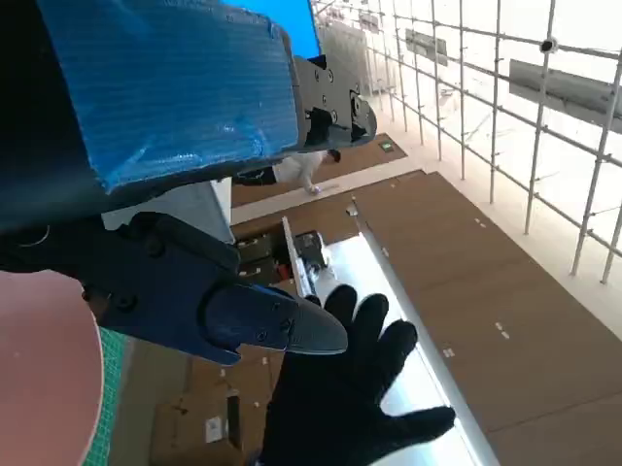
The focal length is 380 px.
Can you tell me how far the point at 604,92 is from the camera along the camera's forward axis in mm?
2618

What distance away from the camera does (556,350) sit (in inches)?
82.81

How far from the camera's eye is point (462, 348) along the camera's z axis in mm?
2252

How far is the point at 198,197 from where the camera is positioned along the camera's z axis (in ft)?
3.435

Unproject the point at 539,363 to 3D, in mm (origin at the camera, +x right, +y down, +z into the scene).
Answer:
(1259, 701, 2066)

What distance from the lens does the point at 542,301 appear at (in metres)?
2.370

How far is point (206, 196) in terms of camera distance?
3.456 ft

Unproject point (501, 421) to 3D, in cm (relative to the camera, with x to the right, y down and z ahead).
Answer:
(95.8, 93.4, 189.1)

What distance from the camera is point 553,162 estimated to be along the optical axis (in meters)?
3.140

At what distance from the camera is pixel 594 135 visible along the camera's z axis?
108.09 inches

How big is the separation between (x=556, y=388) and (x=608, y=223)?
1465mm

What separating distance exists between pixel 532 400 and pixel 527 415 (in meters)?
0.087

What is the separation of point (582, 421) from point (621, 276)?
1.254 metres

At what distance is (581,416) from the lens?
182.4 centimetres

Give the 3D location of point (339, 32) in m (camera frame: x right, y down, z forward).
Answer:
(0.438, -2.980, 5.554)
